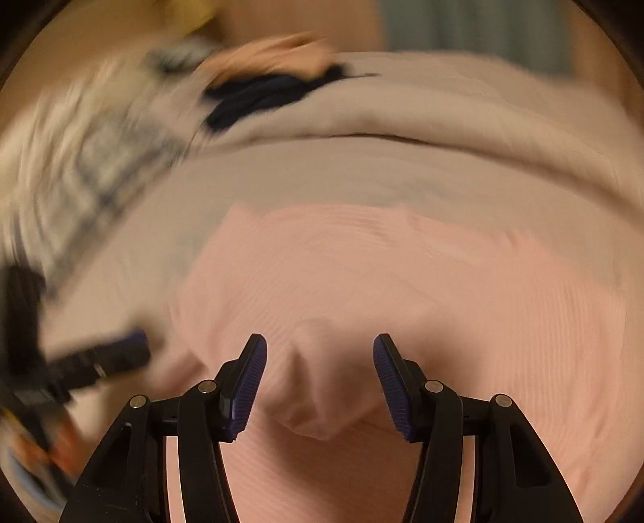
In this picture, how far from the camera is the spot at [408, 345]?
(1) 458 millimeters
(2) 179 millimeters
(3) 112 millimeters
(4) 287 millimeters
(2) 179 millimeters
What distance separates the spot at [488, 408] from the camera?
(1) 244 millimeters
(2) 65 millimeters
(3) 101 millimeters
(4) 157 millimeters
(2) 65 millimeters
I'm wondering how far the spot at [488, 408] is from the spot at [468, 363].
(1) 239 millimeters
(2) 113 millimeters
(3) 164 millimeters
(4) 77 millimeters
(2) 113 millimeters
